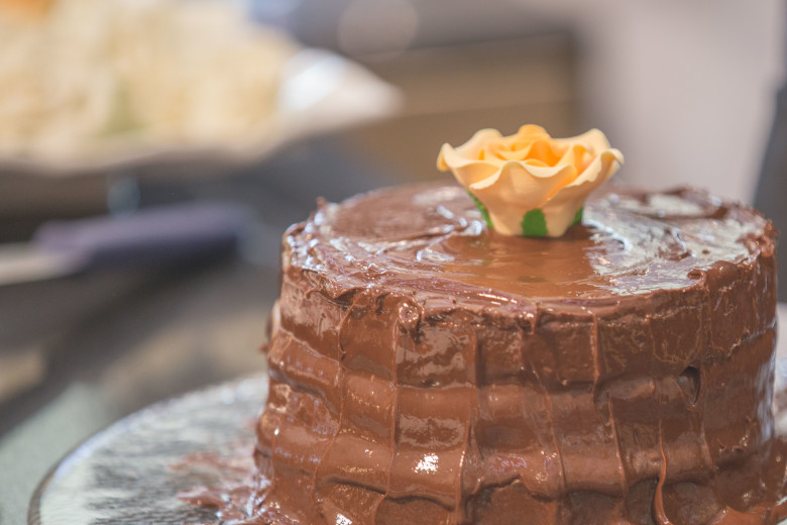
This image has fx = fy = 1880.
End to end, the cake decoration flower spans about 6.5cm.
The straight-line distance between the chocolate cake at pixel (524, 385) and the cake decoration flower at pixel (531, 177) is 7.8cm.
The camera sees the cake decoration flower at a depth of 65.8cm.
